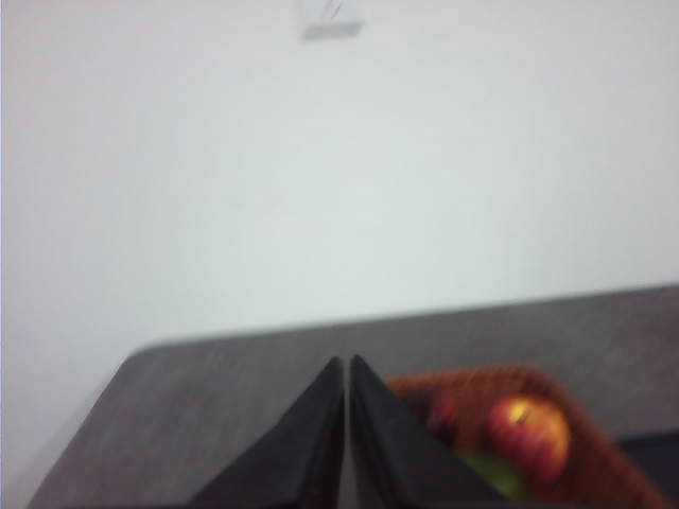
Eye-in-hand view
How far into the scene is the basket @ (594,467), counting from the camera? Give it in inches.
around 15.9 inches
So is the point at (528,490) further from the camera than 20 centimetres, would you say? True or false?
true
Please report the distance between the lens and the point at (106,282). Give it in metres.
around 0.726 metres
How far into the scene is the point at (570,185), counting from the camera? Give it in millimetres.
around 782 millimetres
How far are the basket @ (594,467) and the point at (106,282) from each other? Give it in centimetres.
around 66.7 centimetres
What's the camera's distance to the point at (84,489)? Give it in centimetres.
around 48.5 centimetres
